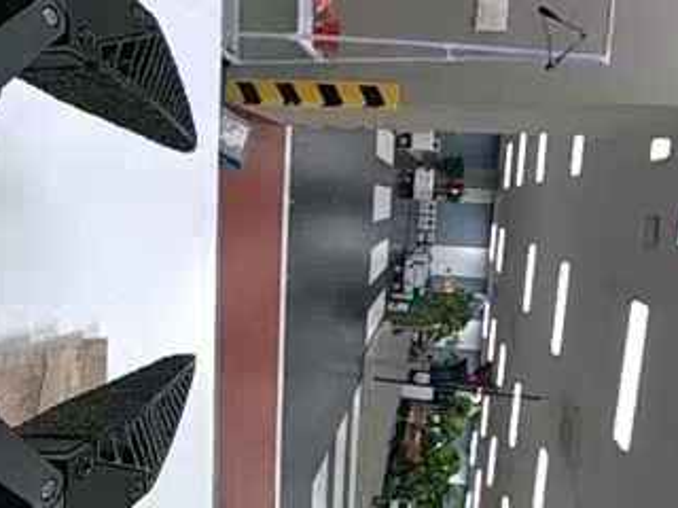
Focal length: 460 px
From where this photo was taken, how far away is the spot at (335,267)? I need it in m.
4.71 m
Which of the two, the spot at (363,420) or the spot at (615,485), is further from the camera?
the spot at (363,420)
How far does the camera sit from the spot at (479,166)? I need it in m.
12.29 m
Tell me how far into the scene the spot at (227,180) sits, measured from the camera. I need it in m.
2.35 m
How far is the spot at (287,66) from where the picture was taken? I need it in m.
2.01 m
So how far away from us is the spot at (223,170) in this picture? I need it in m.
2.29 m
